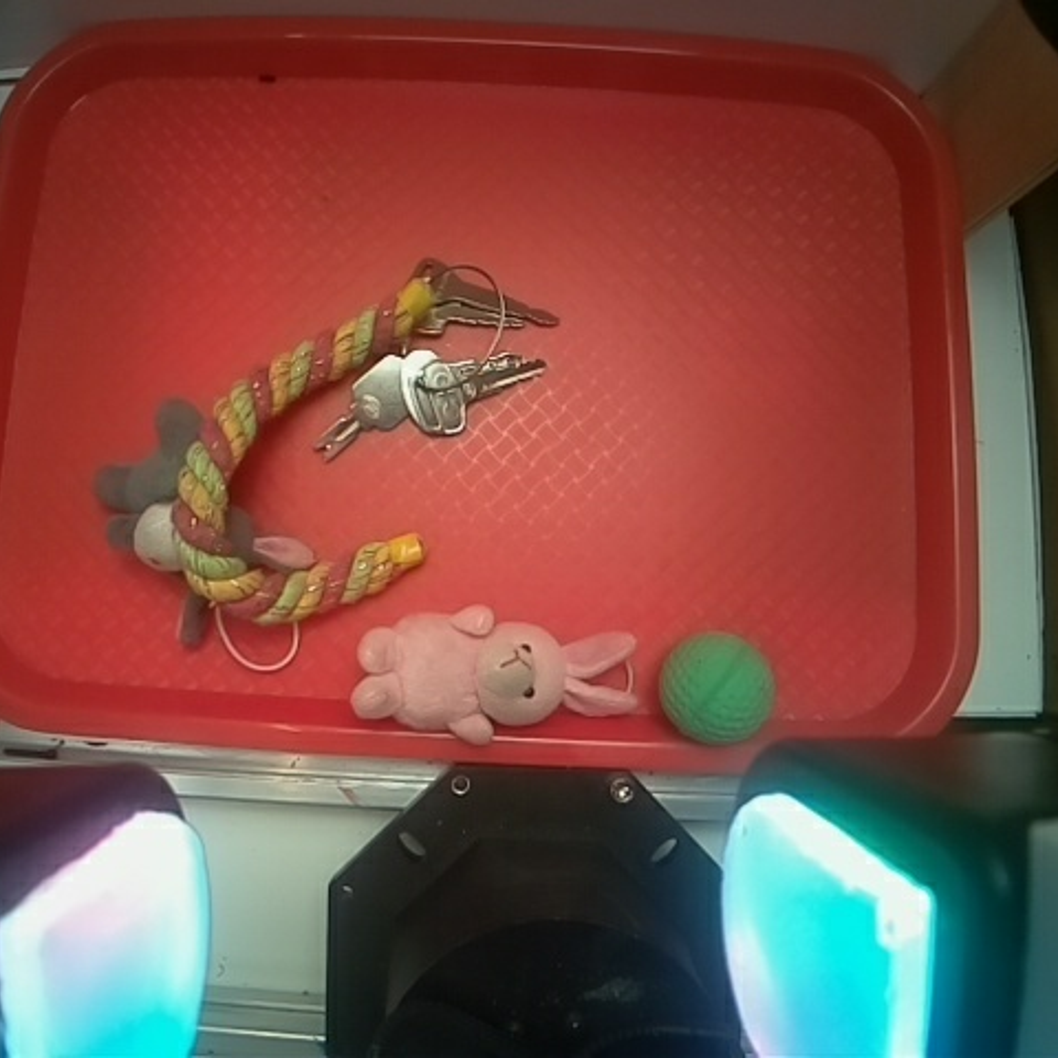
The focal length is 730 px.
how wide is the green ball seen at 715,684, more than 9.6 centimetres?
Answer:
no
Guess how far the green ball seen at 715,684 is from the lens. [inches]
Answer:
10.3 inches
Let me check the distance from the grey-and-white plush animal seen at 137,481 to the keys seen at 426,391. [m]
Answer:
0.116 metres
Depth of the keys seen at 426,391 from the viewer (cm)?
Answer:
29.4 centimetres
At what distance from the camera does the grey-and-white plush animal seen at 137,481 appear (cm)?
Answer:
26.6 centimetres
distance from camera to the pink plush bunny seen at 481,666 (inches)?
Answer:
10.5 inches
